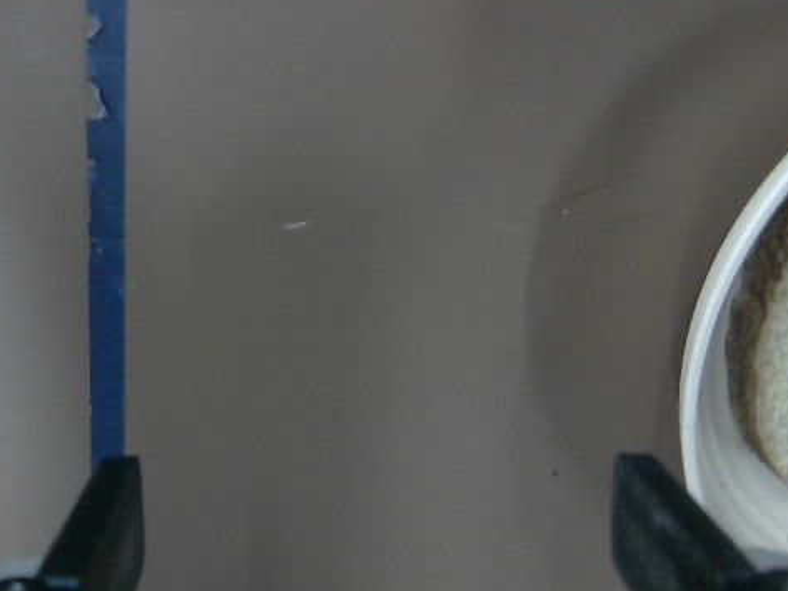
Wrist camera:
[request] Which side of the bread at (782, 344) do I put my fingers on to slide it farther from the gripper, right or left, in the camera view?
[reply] Left.
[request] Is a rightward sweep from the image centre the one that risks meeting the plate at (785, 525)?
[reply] Yes.
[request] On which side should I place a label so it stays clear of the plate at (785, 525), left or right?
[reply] Left.
